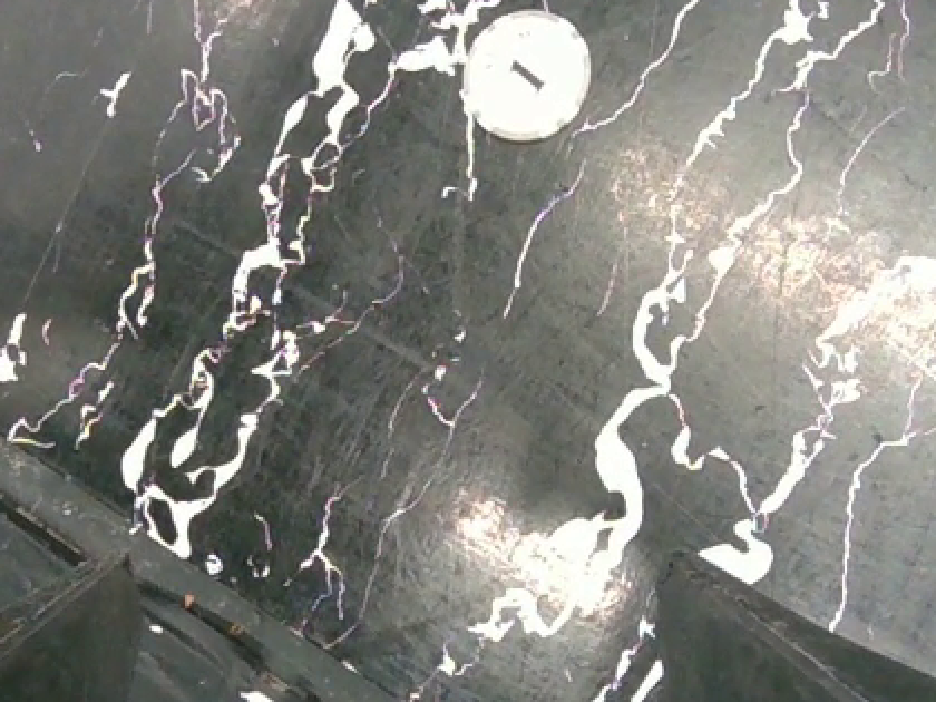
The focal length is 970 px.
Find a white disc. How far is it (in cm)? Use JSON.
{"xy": [527, 65], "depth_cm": 29.8}
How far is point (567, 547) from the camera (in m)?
0.309
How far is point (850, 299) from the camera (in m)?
0.281
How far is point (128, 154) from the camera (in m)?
0.340
